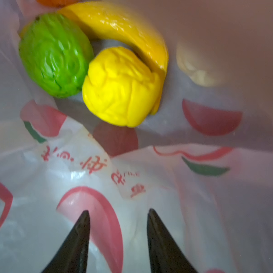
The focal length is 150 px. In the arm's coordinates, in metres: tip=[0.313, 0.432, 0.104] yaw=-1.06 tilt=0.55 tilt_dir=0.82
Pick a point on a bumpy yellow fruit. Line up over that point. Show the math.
Bumpy yellow fruit: pixel (114, 78)
Spot straight below the gripper: (128, 183)
Error right in the picture ~ -0.004 m
Error up in the picture ~ 0.092 m
Picture right, in the arm's axes = (cos(yaw), sin(yaw)) = (cos(-1.06), sin(-1.06)) = (0.489, -0.872)
Picture up, in the arm's axes = (-sin(yaw), cos(yaw)) = (0.872, 0.489)
Move = error right * picture right + error up * picture up = -0.004 * (0.489, -0.872) + 0.092 * (0.872, 0.489) = (0.078, 0.048) m
New position = tip + move = (0.313, 0.432) + (0.078, 0.048) = (0.391, 0.480) m
Distance to move = sqrt(0.078**2 + 0.048**2) = 0.092 m
Already lined up (within 0.02 m)? 0.092 >= 0.02, so no
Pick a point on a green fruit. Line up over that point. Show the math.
Green fruit: pixel (54, 56)
Spot straight below the gripper: (128, 183)
Error right in the picture ~ -0.055 m
Error up in the picture ~ 0.113 m
Picture right, in the arm's axes = (cos(yaw), sin(yaw)) = (cos(-1.06), sin(-1.06)) = (0.489, -0.872)
Picture up, in the arm's axes = (-sin(yaw), cos(yaw)) = (0.872, 0.489)
Move = error right * picture right + error up * picture up = -0.055 * (0.489, -0.872) + 0.113 * (0.872, 0.489) = (0.072, 0.103) m
New position = tip + move = (0.313, 0.432) + (0.072, 0.103) = (0.385, 0.535) m
Distance to move = sqrt(0.072**2 + 0.103**2) = 0.126 m
Already lined up (within 0.02 m)? 0.126 >= 0.02, so no
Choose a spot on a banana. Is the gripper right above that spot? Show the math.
Banana: pixel (125, 25)
Spot straight below the gripper: (128, 183)
Error right in the picture ~ 0.002 m
Error up in the picture ~ 0.155 m
Picture right, in the arm's axes = (cos(yaw), sin(yaw)) = (cos(-1.06), sin(-1.06)) = (0.489, -0.872)
Picture up, in the arm's axes = (-sin(yaw), cos(yaw)) = (0.872, 0.489)
Move = error right * picture right + error up * picture up = 0.002 * (0.489, -0.872) + 0.155 * (0.872, 0.489) = (0.136, 0.074) m
New position = tip + move = (0.313, 0.432) + (0.136, 0.074) = (0.449, 0.506) m
Distance to move = sqrt(0.136**2 + 0.074**2) = 0.155 m
Lined up (within 0.02 m)? 0.155 >= 0.02, so no
